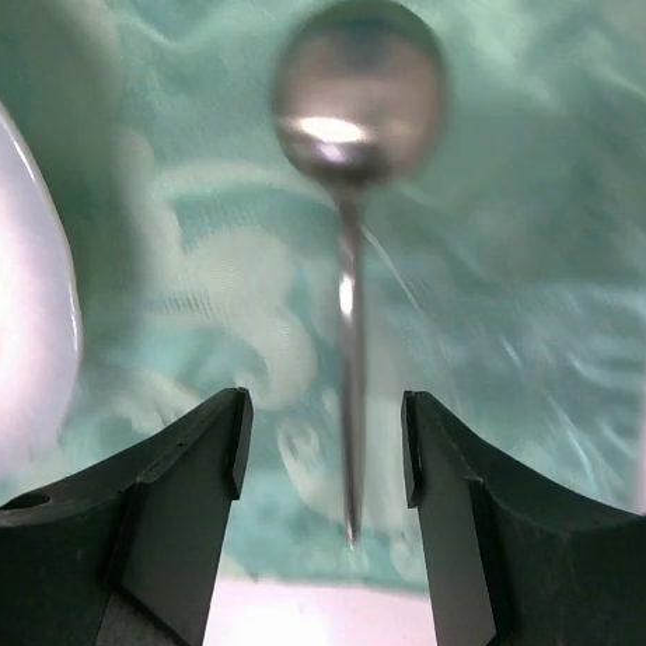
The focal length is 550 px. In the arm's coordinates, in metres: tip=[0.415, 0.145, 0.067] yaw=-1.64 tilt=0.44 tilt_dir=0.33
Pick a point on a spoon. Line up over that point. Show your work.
Spoon: at (359, 87)
Going straight down, the gripper lands at: (354, 329)
Error right in the picture: about 0.002 m
Error up in the picture: about 0.076 m
Picture right, in the arm's axes = (cos(yaw), sin(yaw)) = (cos(-1.64), sin(-1.64)) = (-0.069, -0.998)
Picture up, in the arm's axes = (-sin(yaw), cos(yaw)) = (0.998, -0.069)
Move = error right * picture right + error up * picture up = 0.002 * (-0.069, -0.998) + 0.076 * (0.998, -0.069) = (0.076, -0.007) m
Target = tip + move = (0.415, 0.145) + (0.076, -0.007) = (0.491, 0.138) m
Distance to move = sqrt(0.076^2 + (-0.007)^2) = 0.076 m
Lined up already (within 0.02 m)? 0.076 >= 0.02, so no
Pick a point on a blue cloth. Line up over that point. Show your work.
Blue cloth: at (519, 252)
Going straight down, the gripper lands at: (354, 329)
Error right in the picture: about 0.050 m
Error up in the picture: about 0.031 m
Picture right, in the arm's axes = (cos(yaw), sin(yaw)) = (cos(-1.64), sin(-1.64)) = (-0.069, -0.998)
Picture up, in the arm's axes = (-sin(yaw), cos(yaw)) = (0.998, -0.069)
Move = error right * picture right + error up * picture up = 0.050 * (-0.069, -0.998) + 0.031 * (0.998, -0.069) = (0.027, -0.052) m
Target = tip + move = (0.415, 0.145) + (0.027, -0.052) = (0.442, 0.093) m
Distance to move = sqrt(0.027^2 + (-0.052)^2) = 0.059 m
Lined up already (within 0.02 m)? 0.059 >= 0.02, so no
